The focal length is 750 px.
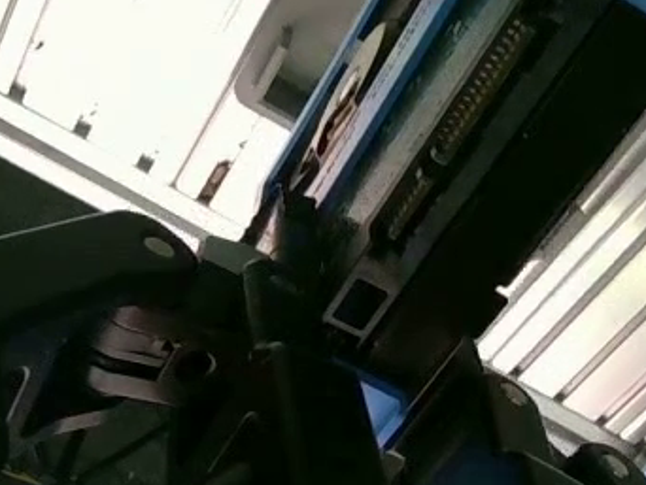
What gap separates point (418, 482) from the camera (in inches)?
4.73

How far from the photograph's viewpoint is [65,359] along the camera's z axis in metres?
0.099

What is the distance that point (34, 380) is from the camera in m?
0.093

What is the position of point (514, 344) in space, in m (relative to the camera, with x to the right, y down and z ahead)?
(0.128, 0.069, 0.500)

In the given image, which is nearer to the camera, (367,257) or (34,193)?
(367,257)

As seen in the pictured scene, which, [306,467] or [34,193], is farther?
[34,193]

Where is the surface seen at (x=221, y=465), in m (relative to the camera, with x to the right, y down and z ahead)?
(-0.013, 0.028, 0.093)

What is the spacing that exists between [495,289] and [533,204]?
0.050 feet

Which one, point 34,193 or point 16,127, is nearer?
point 16,127

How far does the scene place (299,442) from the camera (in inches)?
3.15

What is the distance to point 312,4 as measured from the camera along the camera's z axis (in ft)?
1.310

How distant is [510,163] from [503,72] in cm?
1.3

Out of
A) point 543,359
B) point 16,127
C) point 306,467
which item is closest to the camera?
point 306,467

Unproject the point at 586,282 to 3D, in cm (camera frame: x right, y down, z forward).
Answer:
(16.7, 2.6, 47.9)

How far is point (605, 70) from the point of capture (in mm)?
105

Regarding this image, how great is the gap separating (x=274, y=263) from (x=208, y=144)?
0.330 meters

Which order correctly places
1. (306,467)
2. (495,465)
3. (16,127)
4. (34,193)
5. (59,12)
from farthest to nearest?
(34,193) → (16,127) → (59,12) → (495,465) → (306,467)

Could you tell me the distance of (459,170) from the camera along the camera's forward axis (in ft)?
0.379

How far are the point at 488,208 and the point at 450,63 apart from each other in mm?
26

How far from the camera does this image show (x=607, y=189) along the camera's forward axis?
451 mm

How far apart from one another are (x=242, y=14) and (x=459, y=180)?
321 millimetres

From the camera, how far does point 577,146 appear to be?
11.0 centimetres

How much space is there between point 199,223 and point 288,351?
14.74 inches
